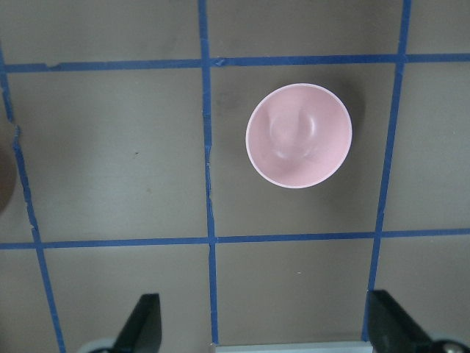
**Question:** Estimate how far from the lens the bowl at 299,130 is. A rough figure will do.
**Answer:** 43 cm

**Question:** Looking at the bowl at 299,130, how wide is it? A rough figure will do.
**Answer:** 12 cm

